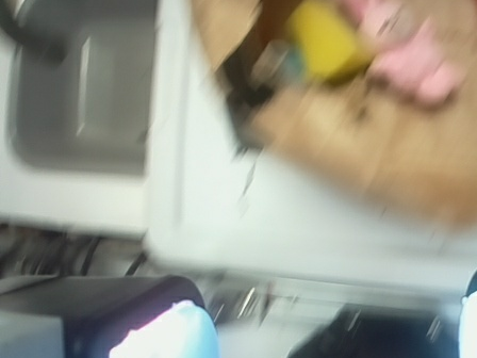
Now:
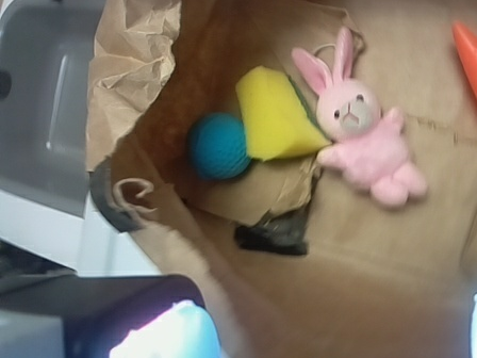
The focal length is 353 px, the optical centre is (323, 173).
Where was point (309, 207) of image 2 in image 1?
[364, 115]
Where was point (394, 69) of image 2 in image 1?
out of view
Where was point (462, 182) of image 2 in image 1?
out of view
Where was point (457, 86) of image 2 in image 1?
[471, 0]
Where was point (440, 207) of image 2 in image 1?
[472, 102]
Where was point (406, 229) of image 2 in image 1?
[447, 125]
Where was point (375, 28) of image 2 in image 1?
out of view
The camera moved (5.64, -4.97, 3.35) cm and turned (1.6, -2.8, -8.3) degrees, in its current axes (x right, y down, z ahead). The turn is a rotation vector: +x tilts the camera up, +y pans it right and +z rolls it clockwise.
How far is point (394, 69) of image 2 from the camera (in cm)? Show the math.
Same point in image 1: out of view, so can't triangulate
Estimated depth ~ 22.7 cm
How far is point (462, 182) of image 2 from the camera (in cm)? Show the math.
Same point in image 1: out of view, so can't triangulate
Estimated depth ~ 21.9 cm
